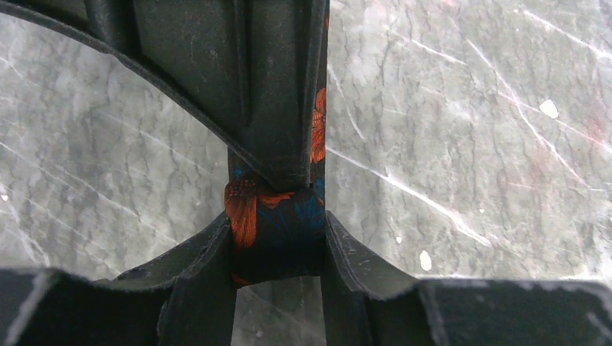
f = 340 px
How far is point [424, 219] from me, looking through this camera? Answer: 16.0 cm
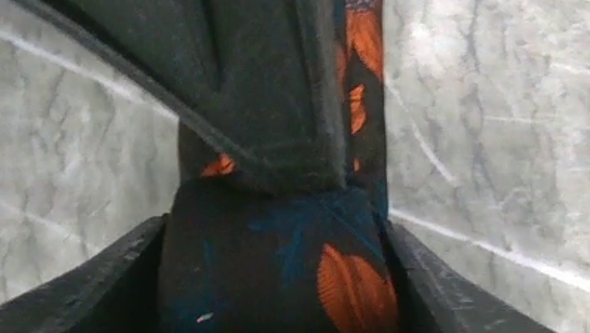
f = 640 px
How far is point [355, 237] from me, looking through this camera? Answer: 12.0 cm
